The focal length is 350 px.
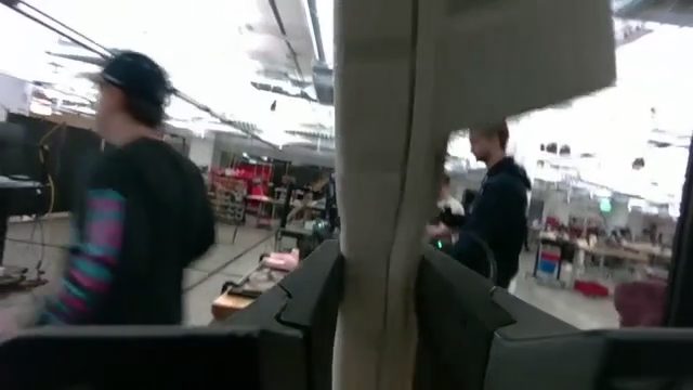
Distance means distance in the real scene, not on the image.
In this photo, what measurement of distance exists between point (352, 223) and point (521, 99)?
0.05 meters

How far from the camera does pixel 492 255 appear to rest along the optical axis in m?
1.93

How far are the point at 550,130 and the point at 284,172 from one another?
4.11 meters

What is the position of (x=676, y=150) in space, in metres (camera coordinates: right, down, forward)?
(4.483, -0.658, 4.752)

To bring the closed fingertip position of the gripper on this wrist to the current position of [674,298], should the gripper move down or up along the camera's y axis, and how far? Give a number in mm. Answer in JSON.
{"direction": "down", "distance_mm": 108}

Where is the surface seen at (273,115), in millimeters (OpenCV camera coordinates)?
(-1216, -1335, 5660)

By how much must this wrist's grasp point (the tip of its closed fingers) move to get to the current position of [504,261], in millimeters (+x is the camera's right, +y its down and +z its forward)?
(851, 333, 1828)

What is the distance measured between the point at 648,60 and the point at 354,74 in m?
4.24

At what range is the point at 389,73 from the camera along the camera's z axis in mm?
76

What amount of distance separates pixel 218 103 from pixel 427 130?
6226 mm

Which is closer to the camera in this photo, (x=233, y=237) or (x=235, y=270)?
(x=235, y=270)

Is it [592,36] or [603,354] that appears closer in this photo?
[603,354]

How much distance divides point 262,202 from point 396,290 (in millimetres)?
6219

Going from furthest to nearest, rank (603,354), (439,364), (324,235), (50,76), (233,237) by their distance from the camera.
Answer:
(233,237)
(50,76)
(324,235)
(439,364)
(603,354)

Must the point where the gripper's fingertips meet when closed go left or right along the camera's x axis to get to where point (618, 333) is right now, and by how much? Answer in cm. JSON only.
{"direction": "right", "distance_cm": 1.7}

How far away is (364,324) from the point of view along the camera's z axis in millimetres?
94

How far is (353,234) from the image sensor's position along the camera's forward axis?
8.8 centimetres

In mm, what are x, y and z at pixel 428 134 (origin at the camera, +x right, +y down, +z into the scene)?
(18, -14, 80)

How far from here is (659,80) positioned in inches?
136.28

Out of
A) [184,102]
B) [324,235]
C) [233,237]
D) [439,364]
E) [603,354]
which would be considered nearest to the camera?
[603,354]

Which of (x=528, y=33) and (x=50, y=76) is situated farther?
(x=50, y=76)

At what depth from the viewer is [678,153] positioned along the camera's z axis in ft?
15.57

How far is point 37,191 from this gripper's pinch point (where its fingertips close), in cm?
454.6

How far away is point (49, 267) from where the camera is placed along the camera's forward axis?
3.80 metres

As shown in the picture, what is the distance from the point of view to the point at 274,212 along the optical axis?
615.4cm

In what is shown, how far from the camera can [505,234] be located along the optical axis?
194.1 centimetres

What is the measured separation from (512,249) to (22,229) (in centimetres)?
604.8
